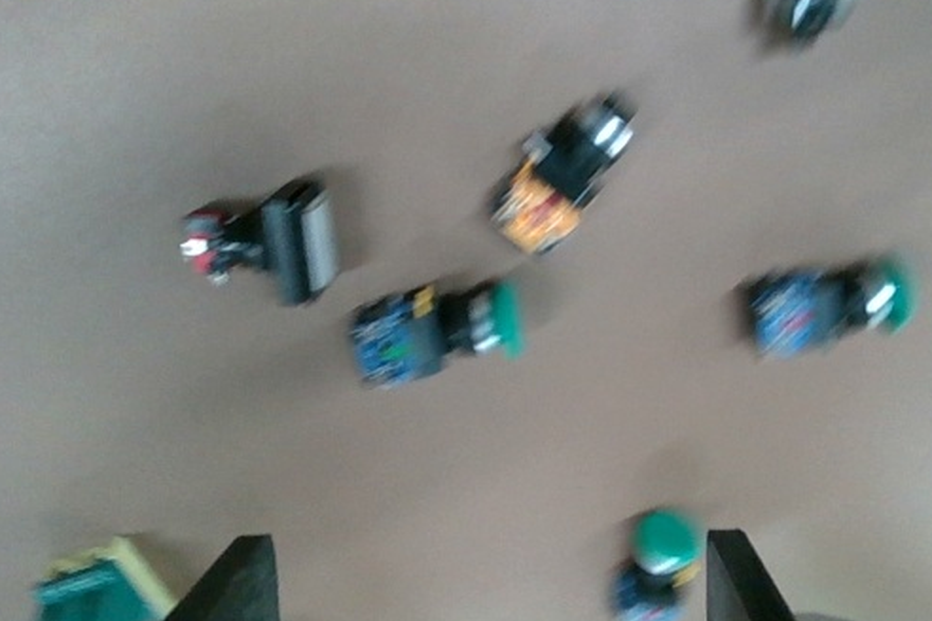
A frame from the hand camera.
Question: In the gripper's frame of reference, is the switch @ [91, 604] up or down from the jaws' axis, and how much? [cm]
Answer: In the gripper's frame, the vertical correction needed to align with the switch @ [91, 604] is 13.6 centimetres down.

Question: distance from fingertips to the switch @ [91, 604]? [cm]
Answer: The fingertips are 33.1 centimetres from the switch @ [91, 604].

